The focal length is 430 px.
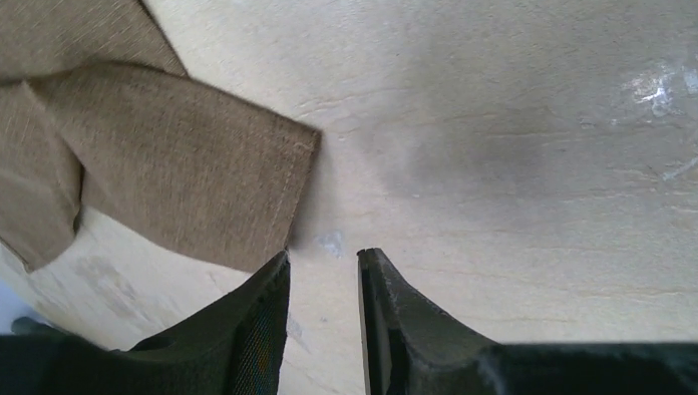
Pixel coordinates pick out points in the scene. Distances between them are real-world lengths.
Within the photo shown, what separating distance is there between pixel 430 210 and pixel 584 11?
0.281 ft

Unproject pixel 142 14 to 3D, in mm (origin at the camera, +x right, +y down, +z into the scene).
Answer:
(-84, -75, 174)

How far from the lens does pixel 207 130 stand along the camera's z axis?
18.9 cm

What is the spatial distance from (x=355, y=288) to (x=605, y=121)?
139mm

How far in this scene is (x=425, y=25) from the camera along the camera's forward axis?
129 mm

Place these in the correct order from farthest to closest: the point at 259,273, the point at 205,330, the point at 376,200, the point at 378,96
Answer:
the point at 376,200, the point at 378,96, the point at 259,273, the point at 205,330

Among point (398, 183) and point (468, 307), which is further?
point (468, 307)

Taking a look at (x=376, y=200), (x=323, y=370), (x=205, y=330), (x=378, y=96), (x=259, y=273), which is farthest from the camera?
(x=323, y=370)

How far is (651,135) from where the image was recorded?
120 mm

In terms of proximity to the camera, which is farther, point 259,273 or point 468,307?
point 468,307

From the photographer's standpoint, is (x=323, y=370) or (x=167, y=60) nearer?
(x=167, y=60)

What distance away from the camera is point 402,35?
0.13 metres

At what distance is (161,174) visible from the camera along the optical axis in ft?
0.65

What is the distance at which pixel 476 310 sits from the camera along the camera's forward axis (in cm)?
19.2

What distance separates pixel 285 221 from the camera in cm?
19.5

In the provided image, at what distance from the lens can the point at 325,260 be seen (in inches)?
8.60

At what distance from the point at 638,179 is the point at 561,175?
0.02 metres

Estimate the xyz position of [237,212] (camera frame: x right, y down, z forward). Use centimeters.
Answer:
(-5.1, 0.7, 19.9)

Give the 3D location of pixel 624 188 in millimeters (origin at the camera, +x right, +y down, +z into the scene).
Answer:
(85, -3, 132)

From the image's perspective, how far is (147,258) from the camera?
30.6cm

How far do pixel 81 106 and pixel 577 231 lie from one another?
210mm

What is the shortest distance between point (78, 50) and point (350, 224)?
15.6 cm

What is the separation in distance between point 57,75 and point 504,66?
0.22m
